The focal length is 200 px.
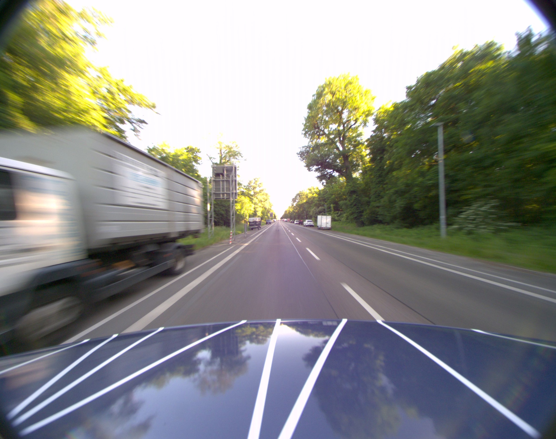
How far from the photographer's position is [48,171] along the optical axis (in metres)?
3.28

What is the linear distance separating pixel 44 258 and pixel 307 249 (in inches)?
370

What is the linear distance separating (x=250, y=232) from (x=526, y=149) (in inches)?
974

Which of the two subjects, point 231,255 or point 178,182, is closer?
point 178,182

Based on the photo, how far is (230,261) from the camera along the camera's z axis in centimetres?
820

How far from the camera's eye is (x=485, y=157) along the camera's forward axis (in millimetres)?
13552

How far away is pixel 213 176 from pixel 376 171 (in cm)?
2449

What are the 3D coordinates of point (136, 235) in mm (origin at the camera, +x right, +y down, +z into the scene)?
(-3052, 302, 4195)

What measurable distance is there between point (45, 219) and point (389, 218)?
90.7ft

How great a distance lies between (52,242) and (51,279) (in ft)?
1.62

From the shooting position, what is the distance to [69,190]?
3.27 meters

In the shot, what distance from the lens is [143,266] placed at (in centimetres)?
516

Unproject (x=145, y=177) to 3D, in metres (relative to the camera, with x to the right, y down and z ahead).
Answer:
(-3.13, -1.04, 4.58)

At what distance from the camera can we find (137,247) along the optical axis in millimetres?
4406

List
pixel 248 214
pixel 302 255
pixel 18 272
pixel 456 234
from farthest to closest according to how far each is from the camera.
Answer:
pixel 248 214, pixel 456 234, pixel 302 255, pixel 18 272

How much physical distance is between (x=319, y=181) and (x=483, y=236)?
24026mm

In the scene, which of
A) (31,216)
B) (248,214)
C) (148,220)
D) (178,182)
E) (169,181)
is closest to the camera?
(31,216)

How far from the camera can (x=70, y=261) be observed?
2870 millimetres

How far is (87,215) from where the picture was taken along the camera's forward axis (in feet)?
10.7

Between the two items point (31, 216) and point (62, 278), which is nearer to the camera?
point (31, 216)

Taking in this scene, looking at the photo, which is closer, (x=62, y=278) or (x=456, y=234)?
(x=62, y=278)

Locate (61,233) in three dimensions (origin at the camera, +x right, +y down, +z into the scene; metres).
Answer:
(-3.14, 0.18, 2.83)

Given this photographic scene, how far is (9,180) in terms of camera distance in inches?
91.2
